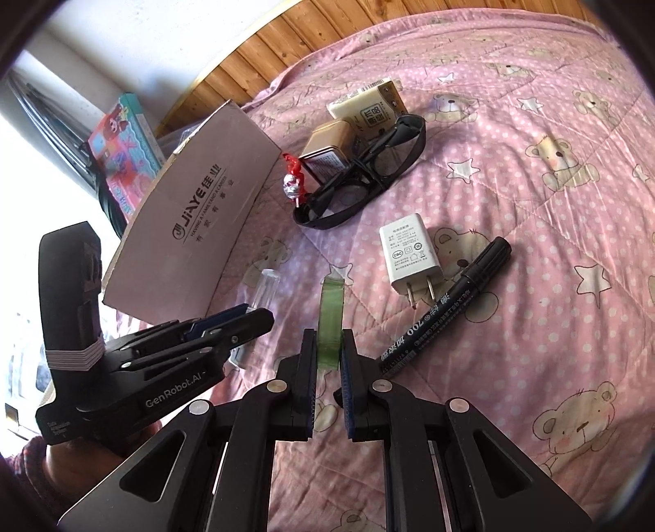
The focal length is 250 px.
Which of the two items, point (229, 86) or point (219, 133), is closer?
point (219, 133)

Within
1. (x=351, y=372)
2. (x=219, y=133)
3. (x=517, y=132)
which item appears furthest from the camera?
(x=219, y=133)

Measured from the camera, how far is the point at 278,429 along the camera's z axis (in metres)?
0.07

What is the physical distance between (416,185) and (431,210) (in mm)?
31

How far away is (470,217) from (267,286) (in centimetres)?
17.1

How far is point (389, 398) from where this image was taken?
73 mm

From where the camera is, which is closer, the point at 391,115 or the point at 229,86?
the point at 391,115

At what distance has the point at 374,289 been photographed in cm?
16.7

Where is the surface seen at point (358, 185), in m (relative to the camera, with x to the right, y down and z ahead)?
(0.031, -0.078, 0.218)

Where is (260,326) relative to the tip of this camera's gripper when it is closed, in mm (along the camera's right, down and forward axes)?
(-46, 3, 42)

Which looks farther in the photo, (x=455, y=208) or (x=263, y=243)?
(x=263, y=243)

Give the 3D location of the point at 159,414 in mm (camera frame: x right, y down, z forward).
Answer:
(-76, 66, 83)

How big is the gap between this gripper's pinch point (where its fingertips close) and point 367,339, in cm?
3.6

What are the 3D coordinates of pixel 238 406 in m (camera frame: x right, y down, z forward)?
(-0.029, 0.046, 0.073)

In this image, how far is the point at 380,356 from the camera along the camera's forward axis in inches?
5.20

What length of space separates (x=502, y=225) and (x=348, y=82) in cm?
40.4

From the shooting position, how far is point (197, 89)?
0.63m

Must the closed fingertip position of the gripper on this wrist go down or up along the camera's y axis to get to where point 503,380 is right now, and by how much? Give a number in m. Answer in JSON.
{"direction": "down", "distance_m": 0.019}

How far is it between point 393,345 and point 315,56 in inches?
26.99

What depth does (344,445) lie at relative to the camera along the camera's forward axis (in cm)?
12.3

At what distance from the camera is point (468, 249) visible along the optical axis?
13.9 cm

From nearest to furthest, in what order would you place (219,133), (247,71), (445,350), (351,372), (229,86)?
1. (351,372)
2. (445,350)
3. (219,133)
4. (247,71)
5. (229,86)

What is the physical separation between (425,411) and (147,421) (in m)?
0.12

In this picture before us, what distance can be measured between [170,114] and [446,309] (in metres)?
1.16

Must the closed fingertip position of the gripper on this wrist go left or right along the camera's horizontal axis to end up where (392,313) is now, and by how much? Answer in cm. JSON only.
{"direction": "right", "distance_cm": 4.2}

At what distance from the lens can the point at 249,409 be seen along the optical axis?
6.8 cm

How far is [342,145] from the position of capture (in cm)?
20.1
